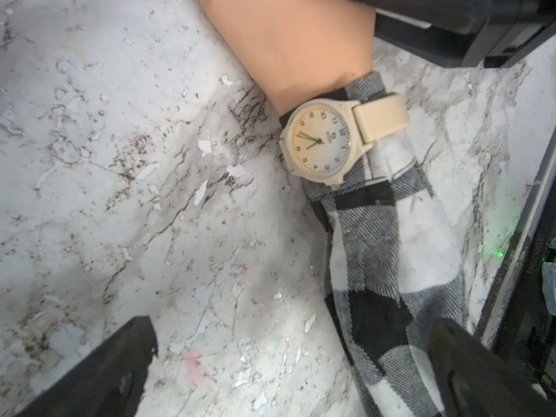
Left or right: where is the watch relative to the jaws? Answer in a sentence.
Relative to my fingers, the watch is on my right.
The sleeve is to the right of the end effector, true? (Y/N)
Y
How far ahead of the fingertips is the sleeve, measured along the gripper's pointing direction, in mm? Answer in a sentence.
The forward distance from the fingertips along the gripper's axis to the sleeve is 29mm.
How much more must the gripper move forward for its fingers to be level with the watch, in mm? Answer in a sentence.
Counting only the direction the gripper points, the watch is ahead of the jaw tips by 56mm.
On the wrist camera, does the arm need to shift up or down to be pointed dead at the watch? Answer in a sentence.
To aim directly at the watch, the end effector must shift, in its own camera frame, up.
